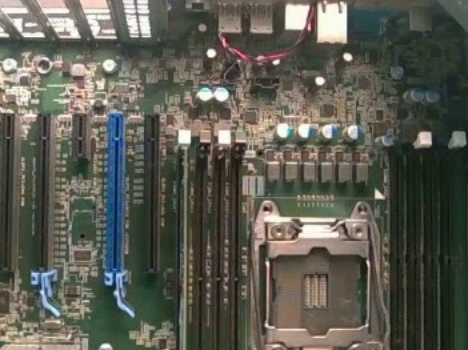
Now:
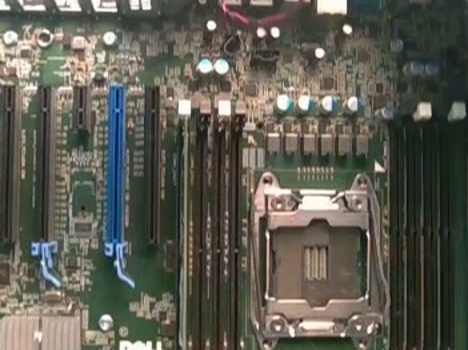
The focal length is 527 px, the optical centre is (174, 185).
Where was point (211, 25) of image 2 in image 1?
[211, 53]
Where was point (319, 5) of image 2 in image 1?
[319, 34]
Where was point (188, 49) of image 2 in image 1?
[188, 77]
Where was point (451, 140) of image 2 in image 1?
[451, 167]
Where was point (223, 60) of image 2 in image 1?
[223, 88]
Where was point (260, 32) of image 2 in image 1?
[260, 59]
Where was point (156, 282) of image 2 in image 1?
[156, 311]
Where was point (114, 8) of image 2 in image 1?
[113, 35]
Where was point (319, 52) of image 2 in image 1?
[319, 80]
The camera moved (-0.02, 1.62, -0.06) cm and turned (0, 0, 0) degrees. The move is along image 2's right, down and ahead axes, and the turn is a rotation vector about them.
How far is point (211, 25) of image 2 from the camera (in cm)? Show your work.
In image 1: (211, 53)
Lens distortion: small
With the camera's turn undone = (211, 53) rotated by (0, 0, 0) degrees = (211, 53)
Shift in y = 53 − 25 = 28 px
Pixels from centre = 53 − 185 = -132 px
Depth = (focal length × move down − pixels from centre × move ahead) / shift = (527 × 1.62 − (-132) × (-0.06)) / 28 = (853.74 − 7.92) / 28 = 845.82 / 28 = 30.2 cm
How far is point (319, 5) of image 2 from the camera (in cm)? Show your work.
In image 1: (319, 34)
Lens distortion: small
With the camera's turn undone = (319, 34) rotated by (0, 0, 0) degrees = (319, 34)
Shift in y = 34 − 5 = 29 px
Pixels from centre = 34 − 185 = -151 px
Depth = (focal length × move down − pixels from centre × move ahead) / shift = (527 × 1.62 − (-151) × (-0.06)) / 29 = (853.74 − 9.06) / 29 = 844.68 / 29 = 29.1 cm
